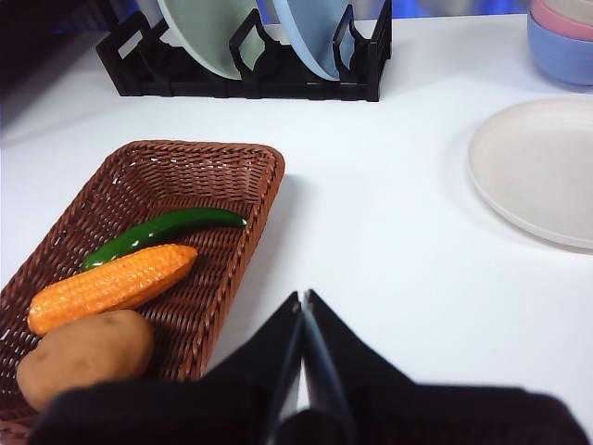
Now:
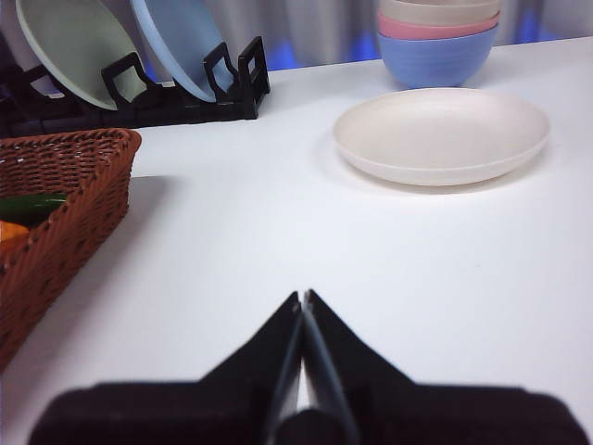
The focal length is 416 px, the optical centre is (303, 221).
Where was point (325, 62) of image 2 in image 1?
[453, 12]
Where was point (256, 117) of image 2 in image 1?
[378, 98]
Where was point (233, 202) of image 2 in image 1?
[361, 222]
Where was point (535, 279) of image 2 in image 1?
out of view
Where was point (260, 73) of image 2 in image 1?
[386, 43]
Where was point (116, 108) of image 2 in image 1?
[240, 78]
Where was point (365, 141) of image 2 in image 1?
[499, 160]
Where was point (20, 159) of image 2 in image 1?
[173, 161]
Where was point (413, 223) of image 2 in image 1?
[544, 286]
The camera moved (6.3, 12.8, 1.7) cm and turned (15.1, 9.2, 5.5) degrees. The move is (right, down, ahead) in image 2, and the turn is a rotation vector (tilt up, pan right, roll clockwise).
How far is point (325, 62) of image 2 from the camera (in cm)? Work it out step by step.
Same point in image 1: (453, 12)
Lens distortion: small
Without the rotation = (453, 12) rotated by (-15.1, -9.2, -5.5) degrees = (358, 132)
Parallax in y = 132 - 62 = 70 px
Pixels from centre = 132 - 221 = -89 px
Depth = (focal length * move down - pixels from centre * move ahead) / parallax = (416 * 12.8 - (-89) * 1.7) / 70 = (5324.8 - (-151.3)) / 70 = 5476.1 / 70 = 78.2 cm
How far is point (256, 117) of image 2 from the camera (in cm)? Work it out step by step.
Same point in image 1: (378, 98)
Lens distortion: small
Without the rotation = (378, 98) rotated by (-15.1, -9.2, -5.5) degrees = (302, 209)
Parallax in y = 209 - 117 = 92 px
Pixels from centre = 209 - 221 = -12 px
Depth = (focal length * move down - pixels from centre * move ahead) / parallax = (416 * 12.8 - (-12) * 1.7) / 92 = (5324.8 - (-20.4)) / 92 = 5345.2 / 92 = 58.1 cm
